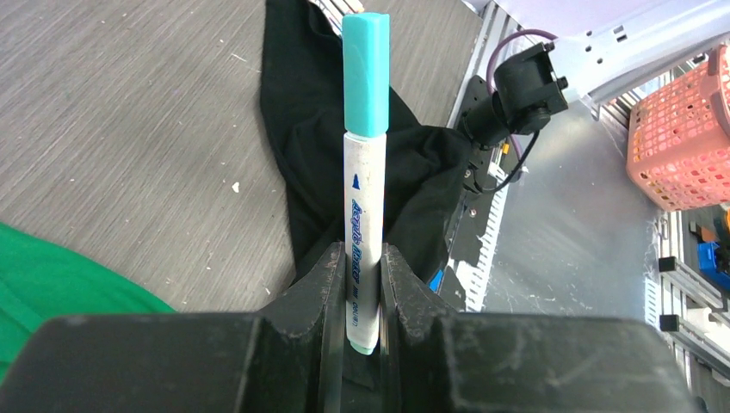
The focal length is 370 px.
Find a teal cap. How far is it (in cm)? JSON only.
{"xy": [366, 26], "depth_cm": 8.7}
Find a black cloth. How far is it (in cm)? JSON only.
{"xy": [302, 112], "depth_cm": 40.9}
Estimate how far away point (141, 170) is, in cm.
33.1
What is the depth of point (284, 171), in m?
0.38
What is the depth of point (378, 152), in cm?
10.6
